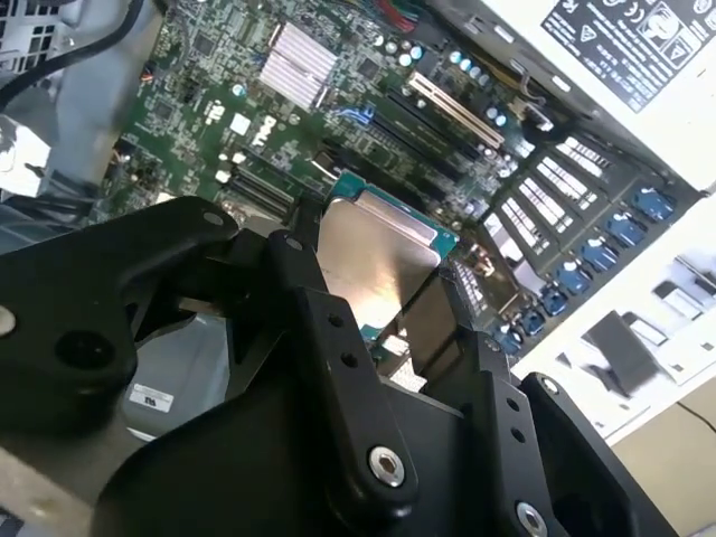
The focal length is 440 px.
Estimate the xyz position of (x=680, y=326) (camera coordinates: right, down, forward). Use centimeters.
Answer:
(35.1, 6.3, 47.5)

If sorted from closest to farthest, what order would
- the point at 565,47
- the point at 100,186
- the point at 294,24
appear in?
1. the point at 565,47
2. the point at 294,24
3. the point at 100,186

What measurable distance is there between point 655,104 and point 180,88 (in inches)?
11.93

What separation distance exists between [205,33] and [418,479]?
33.3cm

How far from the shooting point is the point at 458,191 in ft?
1.230

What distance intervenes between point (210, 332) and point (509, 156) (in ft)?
1.034

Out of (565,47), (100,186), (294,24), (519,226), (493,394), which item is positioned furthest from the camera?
(100,186)

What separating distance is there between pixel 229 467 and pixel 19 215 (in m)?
0.445

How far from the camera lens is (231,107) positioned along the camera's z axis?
1.105 ft

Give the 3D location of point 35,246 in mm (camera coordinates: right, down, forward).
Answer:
(-53, -3, 72)

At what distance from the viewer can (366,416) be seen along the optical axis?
68 millimetres

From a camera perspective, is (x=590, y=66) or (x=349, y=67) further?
(x=349, y=67)

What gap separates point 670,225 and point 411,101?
19.2 cm

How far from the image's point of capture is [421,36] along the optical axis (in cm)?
31.0

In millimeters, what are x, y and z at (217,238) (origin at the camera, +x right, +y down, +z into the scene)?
(-32, -7, 102)

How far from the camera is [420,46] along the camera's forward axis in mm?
312

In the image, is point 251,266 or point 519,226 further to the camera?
point 519,226

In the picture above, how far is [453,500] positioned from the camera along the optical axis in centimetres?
7.0

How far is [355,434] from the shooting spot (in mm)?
64

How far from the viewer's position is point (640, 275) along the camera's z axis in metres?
0.241

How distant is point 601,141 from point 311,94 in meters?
0.205

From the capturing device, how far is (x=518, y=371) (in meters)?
0.275
